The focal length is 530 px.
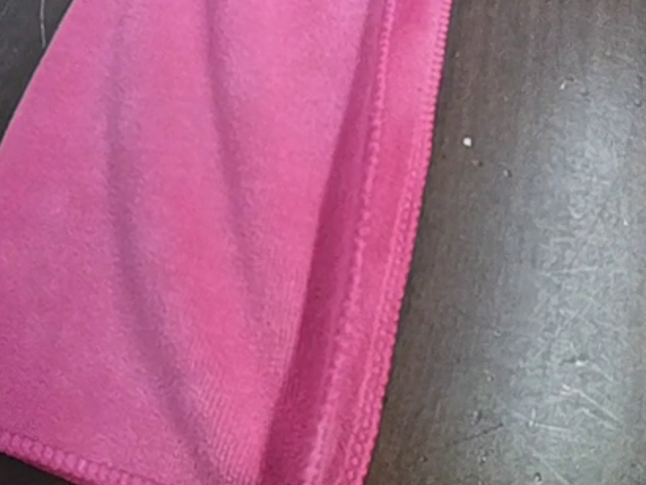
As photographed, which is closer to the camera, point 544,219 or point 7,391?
point 7,391

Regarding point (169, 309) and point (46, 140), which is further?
point (46, 140)

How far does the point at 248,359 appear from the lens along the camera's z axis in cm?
13.6

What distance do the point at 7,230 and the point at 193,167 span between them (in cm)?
6.7

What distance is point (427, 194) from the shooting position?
0.537ft

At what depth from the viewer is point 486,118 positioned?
0.173m

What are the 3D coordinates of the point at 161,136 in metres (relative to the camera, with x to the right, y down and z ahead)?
(-0.050, -0.033, 0.158)

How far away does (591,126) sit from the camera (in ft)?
0.565

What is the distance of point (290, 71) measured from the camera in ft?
0.544

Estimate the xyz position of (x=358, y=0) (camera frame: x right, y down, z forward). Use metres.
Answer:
(0.014, -0.087, 0.178)

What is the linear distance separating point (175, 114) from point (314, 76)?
46mm

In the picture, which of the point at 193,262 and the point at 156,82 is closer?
the point at 193,262

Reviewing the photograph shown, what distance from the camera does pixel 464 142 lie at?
170 millimetres

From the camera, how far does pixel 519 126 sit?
17.2cm

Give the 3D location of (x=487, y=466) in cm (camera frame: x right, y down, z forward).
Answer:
(4.7, 6.3, 13.7)

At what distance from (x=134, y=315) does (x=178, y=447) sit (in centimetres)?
3.9

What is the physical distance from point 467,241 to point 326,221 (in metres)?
0.044

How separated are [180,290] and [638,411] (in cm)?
14.4

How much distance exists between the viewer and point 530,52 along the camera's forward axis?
0.182 metres

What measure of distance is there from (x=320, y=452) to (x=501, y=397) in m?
0.057

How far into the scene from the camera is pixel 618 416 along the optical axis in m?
0.140
